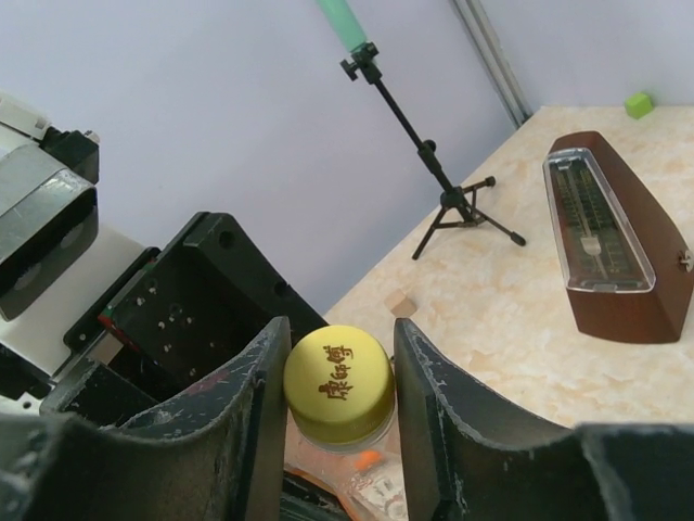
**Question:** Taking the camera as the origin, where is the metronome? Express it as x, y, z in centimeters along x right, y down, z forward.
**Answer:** 23.2, 0.0, 40.2

